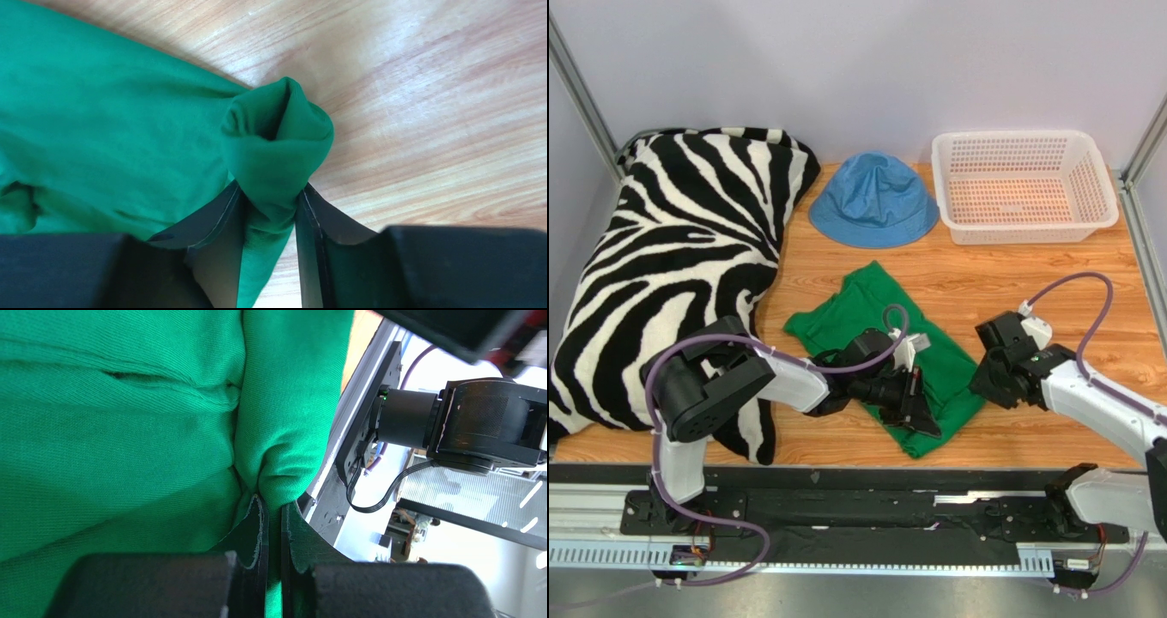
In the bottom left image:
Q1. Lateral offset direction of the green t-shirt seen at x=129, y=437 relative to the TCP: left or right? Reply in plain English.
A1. Going by the photo, left.

